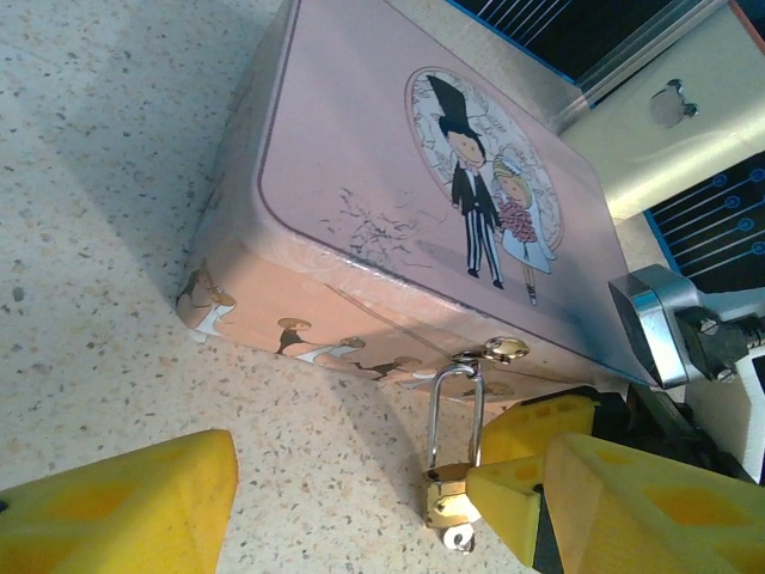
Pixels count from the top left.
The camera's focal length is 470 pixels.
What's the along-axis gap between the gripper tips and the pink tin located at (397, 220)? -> 99 mm
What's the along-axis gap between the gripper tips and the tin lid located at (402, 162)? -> 128 mm
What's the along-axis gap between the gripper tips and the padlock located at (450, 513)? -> 78 mm
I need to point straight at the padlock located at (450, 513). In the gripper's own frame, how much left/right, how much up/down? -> 29 mm to the right; 120 mm down
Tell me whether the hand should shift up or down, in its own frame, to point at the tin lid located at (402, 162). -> up
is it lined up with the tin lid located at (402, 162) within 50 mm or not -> yep
